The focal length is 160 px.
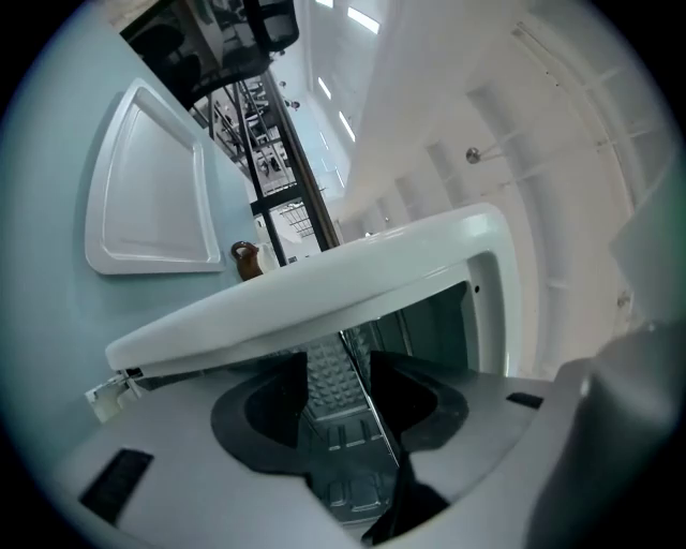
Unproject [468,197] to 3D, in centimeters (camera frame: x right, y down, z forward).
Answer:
(227.5, -138.1, 229.0)

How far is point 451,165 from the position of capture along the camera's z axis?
2.316 metres

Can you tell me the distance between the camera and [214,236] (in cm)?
24.6

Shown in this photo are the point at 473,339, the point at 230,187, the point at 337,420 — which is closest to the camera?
the point at 473,339

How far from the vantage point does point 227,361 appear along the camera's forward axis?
0.056 m

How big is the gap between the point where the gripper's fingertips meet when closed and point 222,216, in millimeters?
395

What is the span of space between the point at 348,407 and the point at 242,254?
42.0 cm

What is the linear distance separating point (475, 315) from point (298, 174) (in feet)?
2.409

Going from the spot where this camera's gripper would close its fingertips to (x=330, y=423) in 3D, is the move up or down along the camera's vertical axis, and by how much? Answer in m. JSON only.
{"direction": "down", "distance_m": 0.291}

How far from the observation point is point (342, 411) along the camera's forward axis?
0.316 m

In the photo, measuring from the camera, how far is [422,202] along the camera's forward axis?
3.370m

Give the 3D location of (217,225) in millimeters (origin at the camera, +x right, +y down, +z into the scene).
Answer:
(-258, -103, 282)

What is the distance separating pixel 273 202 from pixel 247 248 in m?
0.399

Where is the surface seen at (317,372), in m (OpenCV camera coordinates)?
(-0.049, 0.205, 0.309)

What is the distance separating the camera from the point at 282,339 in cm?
6.2

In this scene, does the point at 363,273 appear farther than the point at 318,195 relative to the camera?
No

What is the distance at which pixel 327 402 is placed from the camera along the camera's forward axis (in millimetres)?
313

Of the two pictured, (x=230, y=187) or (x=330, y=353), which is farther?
(x=230, y=187)

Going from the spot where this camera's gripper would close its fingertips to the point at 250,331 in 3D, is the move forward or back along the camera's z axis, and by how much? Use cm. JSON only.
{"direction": "back", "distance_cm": 4.5}

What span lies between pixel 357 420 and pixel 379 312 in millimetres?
386

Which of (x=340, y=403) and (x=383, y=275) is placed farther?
(x=340, y=403)

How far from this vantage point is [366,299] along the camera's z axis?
0.055 metres

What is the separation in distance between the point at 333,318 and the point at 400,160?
14.014 feet

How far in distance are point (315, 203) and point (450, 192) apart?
129.42 inches

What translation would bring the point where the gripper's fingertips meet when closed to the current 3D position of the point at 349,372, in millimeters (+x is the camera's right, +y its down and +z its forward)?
(11, 154, 204)

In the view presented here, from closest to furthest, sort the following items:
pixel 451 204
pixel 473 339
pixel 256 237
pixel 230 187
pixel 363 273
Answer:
1. pixel 363 273
2. pixel 473 339
3. pixel 230 187
4. pixel 256 237
5. pixel 451 204

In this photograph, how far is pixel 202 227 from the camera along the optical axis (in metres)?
0.228
